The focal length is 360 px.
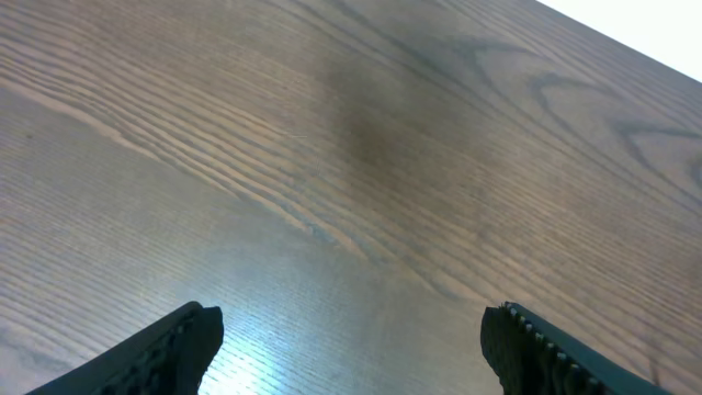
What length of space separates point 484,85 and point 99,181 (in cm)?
39.9

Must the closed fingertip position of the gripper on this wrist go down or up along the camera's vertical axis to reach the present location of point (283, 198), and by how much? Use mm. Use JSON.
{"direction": "up", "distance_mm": 34}

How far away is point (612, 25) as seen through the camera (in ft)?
1.308

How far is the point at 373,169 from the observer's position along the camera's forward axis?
0.359 m

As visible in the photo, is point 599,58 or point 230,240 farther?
point 599,58

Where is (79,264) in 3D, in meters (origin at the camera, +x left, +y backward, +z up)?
(0.248, -0.318, -0.060)

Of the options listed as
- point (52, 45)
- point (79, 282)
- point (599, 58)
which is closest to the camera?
point (79, 282)

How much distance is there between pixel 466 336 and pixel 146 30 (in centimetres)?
44.1

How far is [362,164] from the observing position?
35.8 centimetres

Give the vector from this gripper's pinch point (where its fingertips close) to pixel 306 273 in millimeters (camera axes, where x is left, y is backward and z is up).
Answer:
(44, -242, -38)

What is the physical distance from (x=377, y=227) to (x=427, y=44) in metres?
0.207

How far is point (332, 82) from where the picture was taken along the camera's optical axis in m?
0.369

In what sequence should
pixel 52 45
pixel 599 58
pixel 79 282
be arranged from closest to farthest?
pixel 79 282 → pixel 52 45 → pixel 599 58

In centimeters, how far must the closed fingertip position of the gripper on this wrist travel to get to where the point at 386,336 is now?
26.1

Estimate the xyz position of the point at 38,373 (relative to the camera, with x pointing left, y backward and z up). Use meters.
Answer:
(0.269, -0.303, -0.150)

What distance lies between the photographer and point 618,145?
0.391 m

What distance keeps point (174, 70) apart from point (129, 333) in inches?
9.91

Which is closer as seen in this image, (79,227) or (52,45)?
(79,227)

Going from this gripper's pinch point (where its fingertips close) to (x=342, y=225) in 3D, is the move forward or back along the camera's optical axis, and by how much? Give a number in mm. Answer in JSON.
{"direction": "forward", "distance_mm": 252}

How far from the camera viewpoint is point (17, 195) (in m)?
0.322

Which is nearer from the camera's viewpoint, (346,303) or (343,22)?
(346,303)

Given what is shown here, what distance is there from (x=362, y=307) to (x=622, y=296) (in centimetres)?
27.1

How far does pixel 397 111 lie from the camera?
37.1cm

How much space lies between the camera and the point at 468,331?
0.344 metres

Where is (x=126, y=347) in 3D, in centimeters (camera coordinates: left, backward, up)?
(4.4, -6.8, -2.9)

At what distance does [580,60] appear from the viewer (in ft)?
1.321

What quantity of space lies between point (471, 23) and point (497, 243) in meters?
0.243
